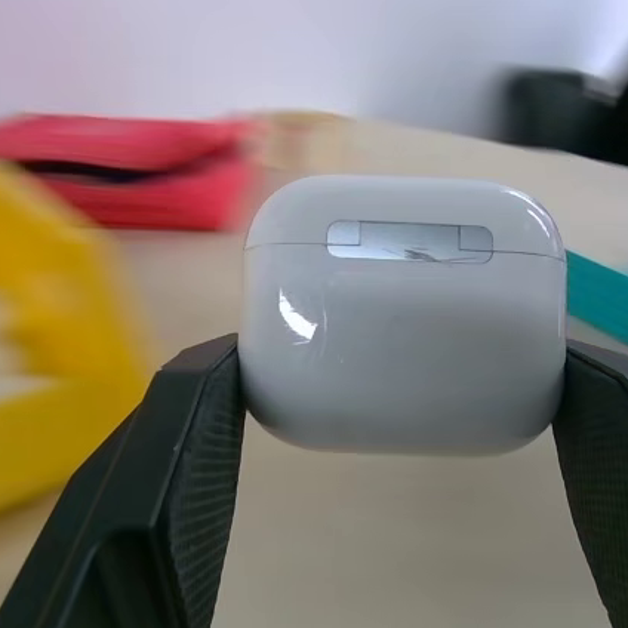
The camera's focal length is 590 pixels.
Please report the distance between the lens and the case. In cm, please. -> 8.6
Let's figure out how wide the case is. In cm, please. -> 5.1
